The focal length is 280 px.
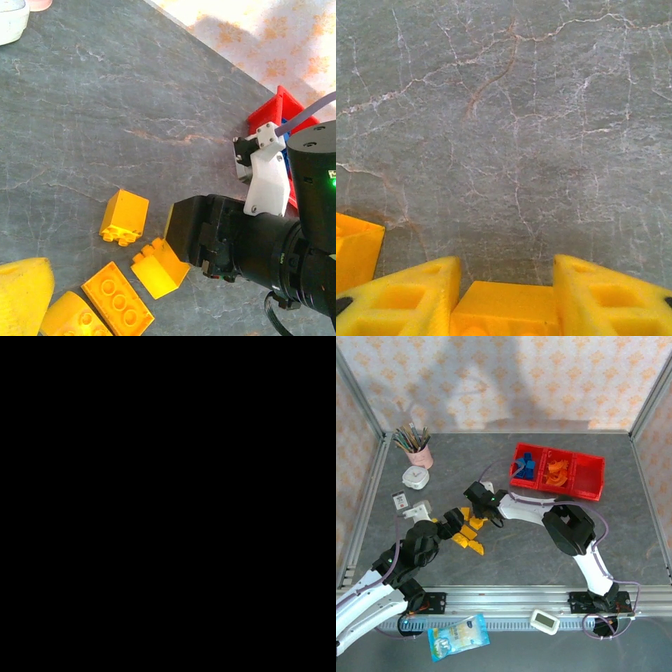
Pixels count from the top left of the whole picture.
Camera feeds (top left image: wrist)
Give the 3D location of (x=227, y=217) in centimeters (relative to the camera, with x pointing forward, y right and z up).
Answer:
(20.8, 4.5, -3.8)

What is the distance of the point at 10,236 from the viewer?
22.9cm

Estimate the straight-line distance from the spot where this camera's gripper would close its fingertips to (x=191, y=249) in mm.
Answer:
139

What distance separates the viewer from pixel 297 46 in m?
0.578

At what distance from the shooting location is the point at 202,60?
531mm

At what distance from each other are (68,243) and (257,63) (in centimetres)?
56.3

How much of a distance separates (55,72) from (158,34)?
233 mm

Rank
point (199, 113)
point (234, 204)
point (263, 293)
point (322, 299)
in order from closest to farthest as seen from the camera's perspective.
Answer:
point (322, 299) < point (234, 204) < point (263, 293) < point (199, 113)

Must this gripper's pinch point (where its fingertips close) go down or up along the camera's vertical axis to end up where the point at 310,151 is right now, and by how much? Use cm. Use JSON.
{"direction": "up", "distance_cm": 4.3}

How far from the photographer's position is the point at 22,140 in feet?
0.886

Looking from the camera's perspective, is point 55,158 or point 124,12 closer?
point 55,158

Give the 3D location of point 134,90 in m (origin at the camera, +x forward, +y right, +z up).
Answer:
(0.388, -0.046, 0.108)

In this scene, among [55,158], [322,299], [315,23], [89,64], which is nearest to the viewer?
[322,299]

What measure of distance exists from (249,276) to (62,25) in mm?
377

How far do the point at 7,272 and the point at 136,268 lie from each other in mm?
182

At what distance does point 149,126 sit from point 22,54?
16.7 cm

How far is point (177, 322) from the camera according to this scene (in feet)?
0.876

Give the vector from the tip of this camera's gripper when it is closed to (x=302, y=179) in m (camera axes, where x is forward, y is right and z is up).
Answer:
(0.046, 0.064, 0.029)

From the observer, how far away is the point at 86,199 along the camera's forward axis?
27.7 cm

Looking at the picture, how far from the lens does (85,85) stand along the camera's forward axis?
13.54 inches

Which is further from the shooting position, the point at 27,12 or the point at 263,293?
the point at 263,293

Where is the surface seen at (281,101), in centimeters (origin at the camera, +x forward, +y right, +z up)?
(44.4, 18.7, 10.9)

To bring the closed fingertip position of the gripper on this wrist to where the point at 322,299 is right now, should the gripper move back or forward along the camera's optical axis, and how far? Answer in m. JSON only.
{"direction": "forward", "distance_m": 0.058}

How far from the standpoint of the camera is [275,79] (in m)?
0.649

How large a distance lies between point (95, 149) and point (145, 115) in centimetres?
9.7

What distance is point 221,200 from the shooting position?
0.680 feet

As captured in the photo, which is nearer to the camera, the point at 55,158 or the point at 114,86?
the point at 55,158
